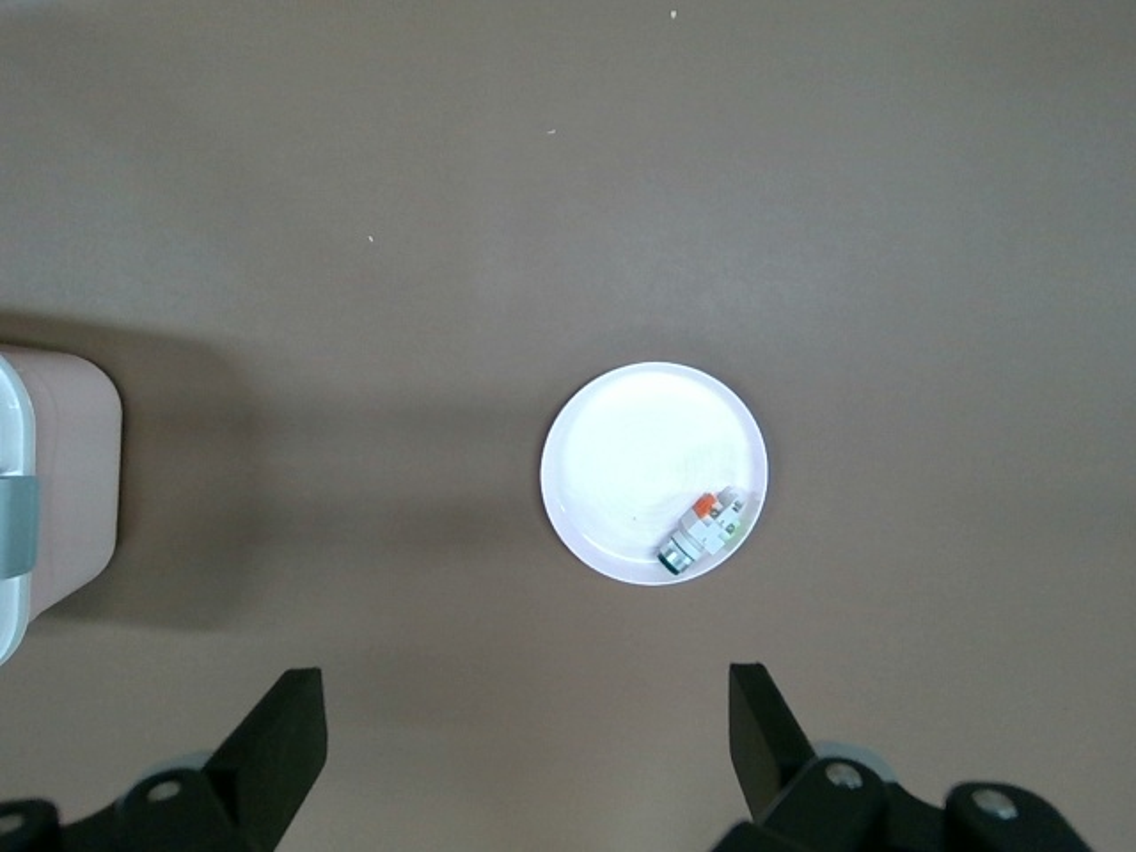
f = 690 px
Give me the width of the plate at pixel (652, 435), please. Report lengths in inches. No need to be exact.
Roughly 7 inches.
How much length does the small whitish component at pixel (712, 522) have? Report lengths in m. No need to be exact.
Estimated 0.09 metres.
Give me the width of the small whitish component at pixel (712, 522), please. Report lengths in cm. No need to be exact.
It measures about 4 centimetres.
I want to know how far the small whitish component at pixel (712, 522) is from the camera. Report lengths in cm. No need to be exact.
Estimated at 55 centimetres.
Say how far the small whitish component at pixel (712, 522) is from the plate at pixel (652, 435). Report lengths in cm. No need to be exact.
~9 centimetres
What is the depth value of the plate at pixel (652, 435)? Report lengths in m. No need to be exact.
Roughly 0.57 metres from the viewpoint.
